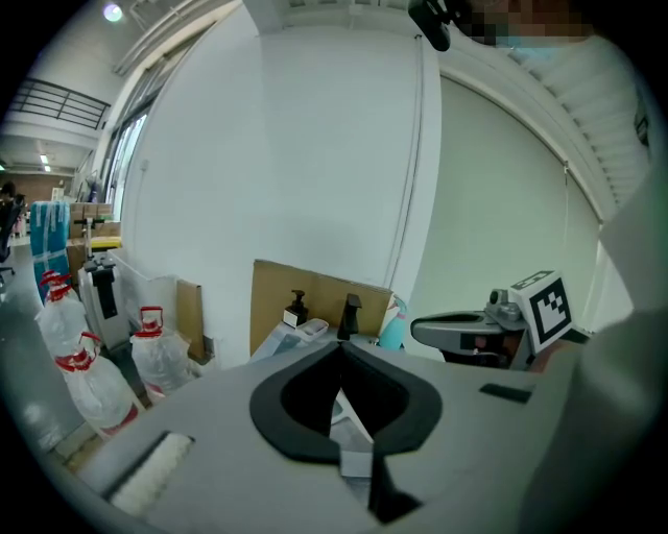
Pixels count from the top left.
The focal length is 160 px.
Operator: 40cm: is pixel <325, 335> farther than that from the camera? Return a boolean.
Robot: True
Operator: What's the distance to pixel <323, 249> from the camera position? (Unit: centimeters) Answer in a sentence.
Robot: Measured from the camera, pixel <323, 249> is 64.9cm away.
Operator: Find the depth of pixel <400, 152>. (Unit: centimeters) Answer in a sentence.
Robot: The camera is separated from pixel <400, 152> by 57.0cm.
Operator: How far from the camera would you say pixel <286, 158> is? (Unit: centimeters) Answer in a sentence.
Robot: From the lens, pixel <286, 158> is about 60.5cm away.
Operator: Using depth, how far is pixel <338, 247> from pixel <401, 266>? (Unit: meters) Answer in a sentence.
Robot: Measured point to point, pixel <338, 247> and pixel <401, 266> are 0.270m apart.
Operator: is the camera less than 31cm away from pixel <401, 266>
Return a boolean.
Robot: False
